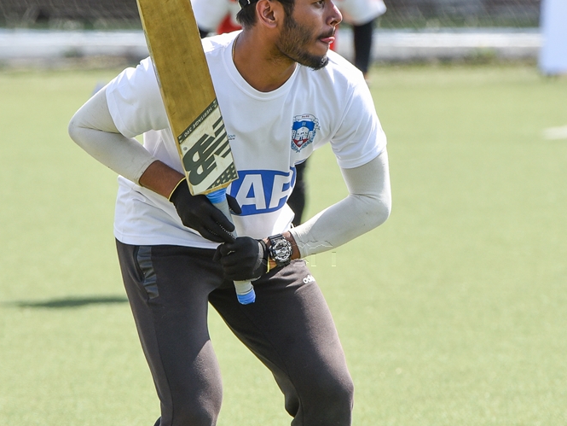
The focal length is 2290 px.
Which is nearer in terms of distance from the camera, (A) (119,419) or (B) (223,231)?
(B) (223,231)

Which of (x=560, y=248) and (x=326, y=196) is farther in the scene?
(x=326, y=196)

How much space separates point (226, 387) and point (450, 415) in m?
1.40

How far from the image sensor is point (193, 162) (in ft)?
21.4

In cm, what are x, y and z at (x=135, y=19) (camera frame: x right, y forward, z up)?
(-284, 4404, 373)

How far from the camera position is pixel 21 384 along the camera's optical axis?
10.5 m

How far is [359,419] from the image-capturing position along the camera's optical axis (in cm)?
972

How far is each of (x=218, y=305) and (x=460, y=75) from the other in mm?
29960

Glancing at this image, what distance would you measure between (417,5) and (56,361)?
121 ft

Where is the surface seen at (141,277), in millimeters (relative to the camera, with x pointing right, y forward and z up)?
(-425, 6827, -191)

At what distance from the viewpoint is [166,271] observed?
679cm

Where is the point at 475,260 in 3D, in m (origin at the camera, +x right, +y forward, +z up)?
(1.26, 15.07, -0.31)

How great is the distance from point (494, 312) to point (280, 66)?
243 inches

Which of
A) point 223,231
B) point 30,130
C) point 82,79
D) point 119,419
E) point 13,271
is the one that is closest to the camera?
point 223,231

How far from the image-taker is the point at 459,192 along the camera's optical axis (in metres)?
19.5

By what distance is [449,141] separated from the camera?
24.6 m

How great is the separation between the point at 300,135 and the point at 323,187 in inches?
514

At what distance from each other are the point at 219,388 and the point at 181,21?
1050mm

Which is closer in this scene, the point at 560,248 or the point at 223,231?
the point at 223,231

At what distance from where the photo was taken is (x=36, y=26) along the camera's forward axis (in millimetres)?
44404

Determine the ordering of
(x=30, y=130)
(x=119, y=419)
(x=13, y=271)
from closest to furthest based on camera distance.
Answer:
(x=119, y=419) → (x=13, y=271) → (x=30, y=130)

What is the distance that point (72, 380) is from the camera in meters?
10.7

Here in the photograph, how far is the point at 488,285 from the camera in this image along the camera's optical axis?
13850mm
